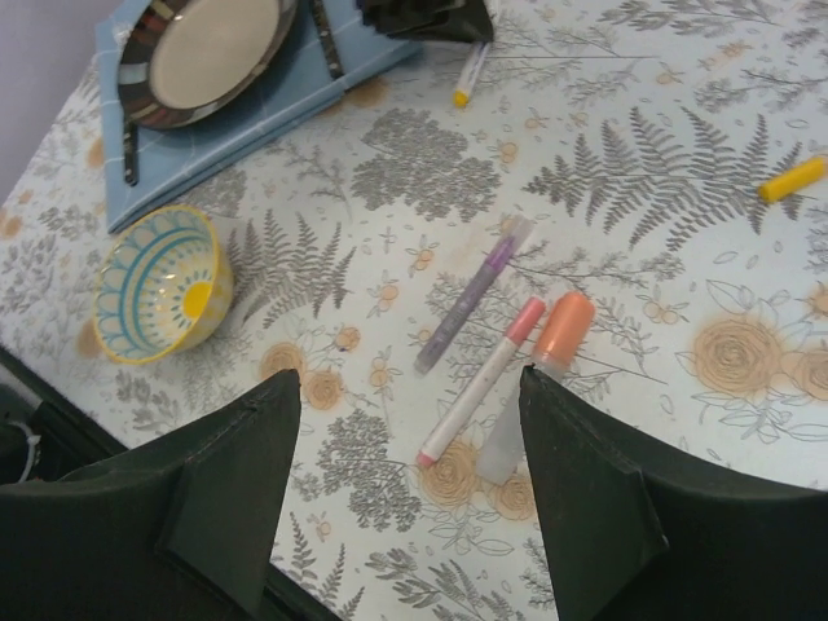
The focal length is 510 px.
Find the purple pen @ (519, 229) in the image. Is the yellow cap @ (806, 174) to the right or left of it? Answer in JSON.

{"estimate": "right"}

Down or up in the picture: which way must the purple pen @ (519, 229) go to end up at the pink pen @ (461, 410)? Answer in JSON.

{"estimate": "down"}

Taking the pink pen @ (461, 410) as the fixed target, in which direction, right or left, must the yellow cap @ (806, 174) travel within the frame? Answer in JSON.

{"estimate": "left"}

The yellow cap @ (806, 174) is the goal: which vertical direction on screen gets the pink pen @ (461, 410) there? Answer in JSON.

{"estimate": "up"}

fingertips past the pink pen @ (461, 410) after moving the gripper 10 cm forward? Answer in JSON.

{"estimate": true}

